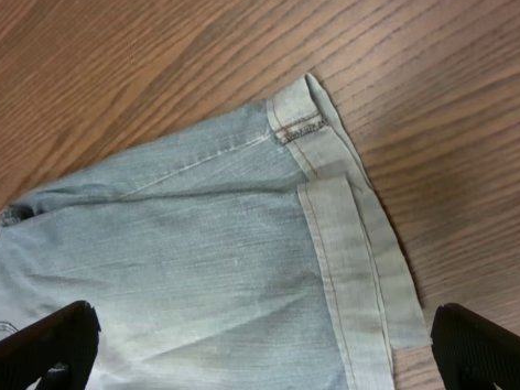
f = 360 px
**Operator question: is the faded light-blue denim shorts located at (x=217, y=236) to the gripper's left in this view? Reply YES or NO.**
YES.

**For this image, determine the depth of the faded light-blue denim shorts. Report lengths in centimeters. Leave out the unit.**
28.4

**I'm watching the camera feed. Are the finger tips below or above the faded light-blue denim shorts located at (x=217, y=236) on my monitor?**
Below.

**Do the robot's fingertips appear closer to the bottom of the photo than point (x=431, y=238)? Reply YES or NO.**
YES.

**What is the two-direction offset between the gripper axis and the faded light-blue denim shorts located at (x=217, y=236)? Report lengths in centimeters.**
left by 3.8 and down by 8.0

